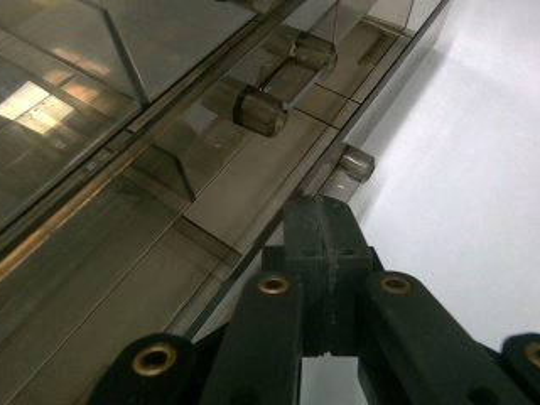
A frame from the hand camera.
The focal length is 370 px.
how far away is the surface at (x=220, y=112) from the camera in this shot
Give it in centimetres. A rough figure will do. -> 8 centimetres
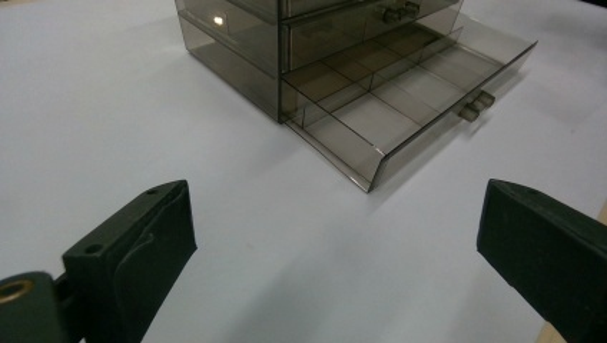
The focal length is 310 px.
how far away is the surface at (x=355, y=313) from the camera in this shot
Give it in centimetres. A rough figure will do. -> 14 centimetres
